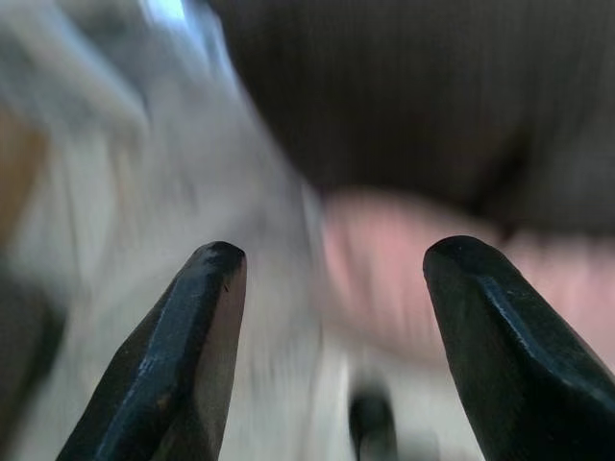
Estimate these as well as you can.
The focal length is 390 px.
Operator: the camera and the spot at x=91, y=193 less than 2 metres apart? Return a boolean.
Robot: true
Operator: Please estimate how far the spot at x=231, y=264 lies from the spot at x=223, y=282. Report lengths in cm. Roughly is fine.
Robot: Roughly 1 centimetre in a straight line.
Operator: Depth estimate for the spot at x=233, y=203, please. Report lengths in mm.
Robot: I'd estimate 811 millimetres.
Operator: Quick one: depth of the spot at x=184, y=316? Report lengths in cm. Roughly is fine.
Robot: 6 centimetres.
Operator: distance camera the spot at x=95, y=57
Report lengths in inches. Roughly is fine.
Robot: 30 inches.
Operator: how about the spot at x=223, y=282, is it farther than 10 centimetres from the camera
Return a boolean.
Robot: false
